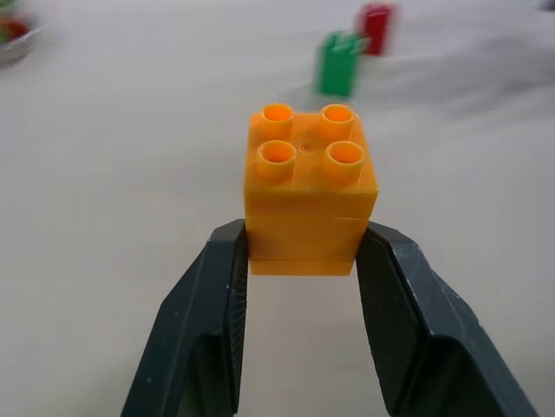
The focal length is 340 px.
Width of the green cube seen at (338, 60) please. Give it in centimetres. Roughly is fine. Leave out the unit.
3
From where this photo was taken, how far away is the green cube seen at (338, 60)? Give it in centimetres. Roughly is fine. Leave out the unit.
26
